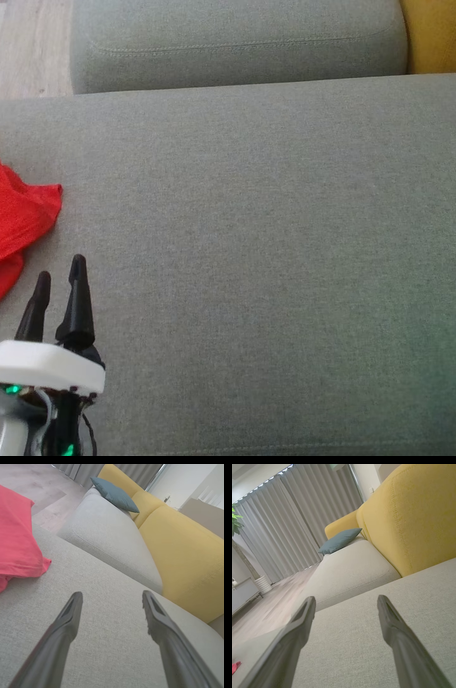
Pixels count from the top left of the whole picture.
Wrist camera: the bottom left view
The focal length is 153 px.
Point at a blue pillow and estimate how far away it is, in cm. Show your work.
Pixel: (114, 493)
Edge pixels: (91, 477), (139, 512)
Size in pixels = √((139 - 91)² + (512 - 477)²) = 59 px
Actual size ≈ 65.2 cm
Depth = focal length · actual size / size in pixels = 153 · 65.2 / 59 = 169.1 cm
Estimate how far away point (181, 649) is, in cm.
6.3
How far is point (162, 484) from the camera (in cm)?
254.5
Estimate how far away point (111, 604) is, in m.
0.328
